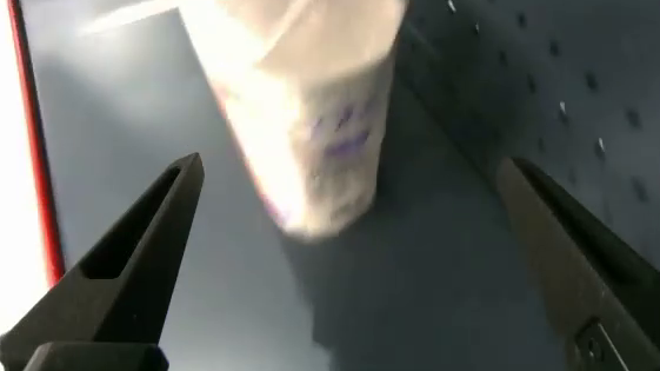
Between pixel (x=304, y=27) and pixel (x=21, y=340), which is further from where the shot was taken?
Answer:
pixel (x=304, y=27)
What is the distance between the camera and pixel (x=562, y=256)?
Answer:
about 0.092 m
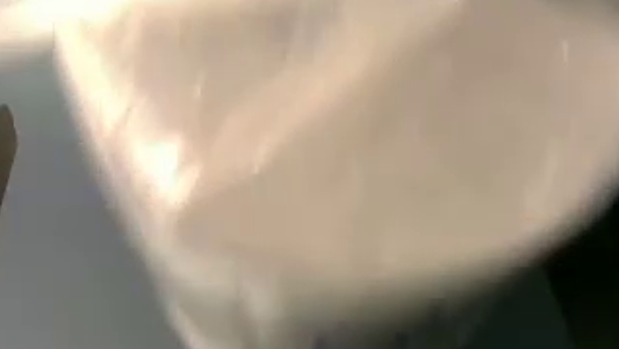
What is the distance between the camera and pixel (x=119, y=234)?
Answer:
about 0.222 m
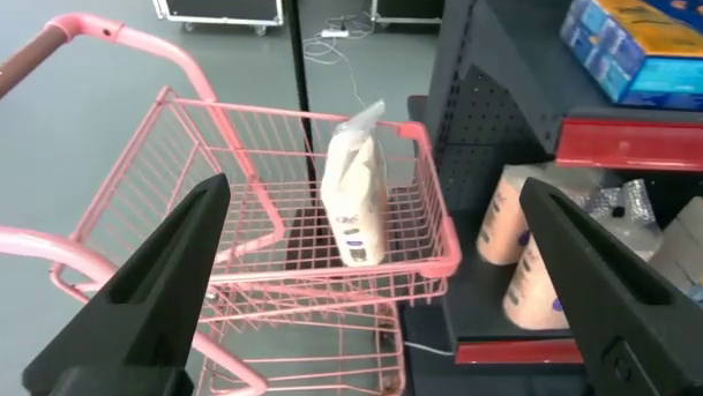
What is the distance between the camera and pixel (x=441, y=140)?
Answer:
about 0.682 m
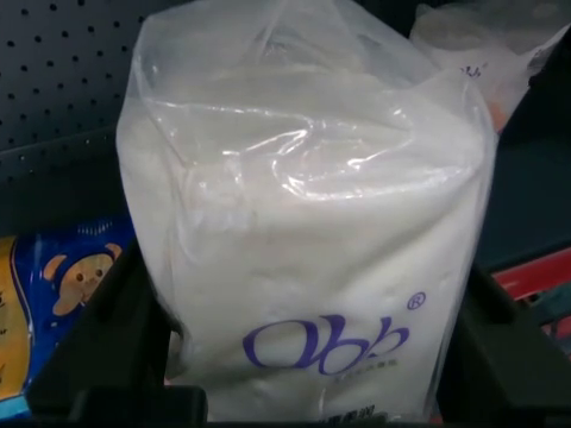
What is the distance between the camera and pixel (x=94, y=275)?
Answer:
about 0.287 m
